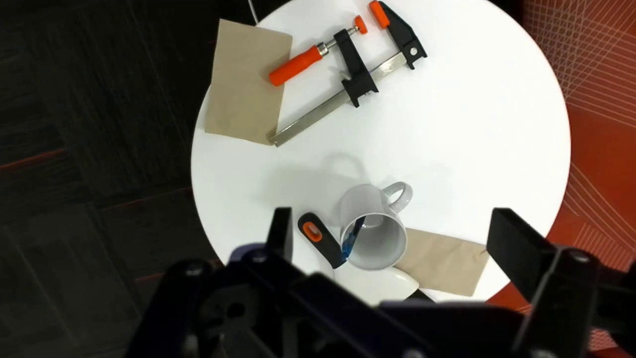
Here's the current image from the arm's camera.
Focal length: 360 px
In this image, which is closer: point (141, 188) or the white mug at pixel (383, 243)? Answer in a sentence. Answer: The white mug at pixel (383, 243) is the nearer one.
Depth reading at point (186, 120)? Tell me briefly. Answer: Maybe 50.4 inches.
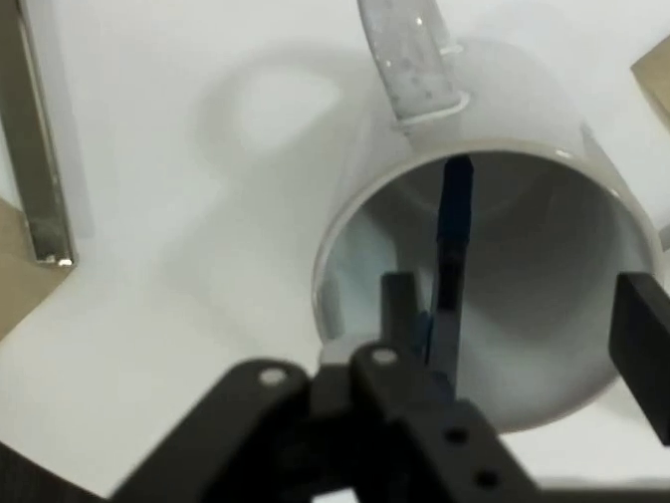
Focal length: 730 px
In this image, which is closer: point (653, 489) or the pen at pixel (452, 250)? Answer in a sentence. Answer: Point (653, 489) is the nearer one.
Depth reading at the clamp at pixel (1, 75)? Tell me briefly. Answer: Maybe 11.1 inches.
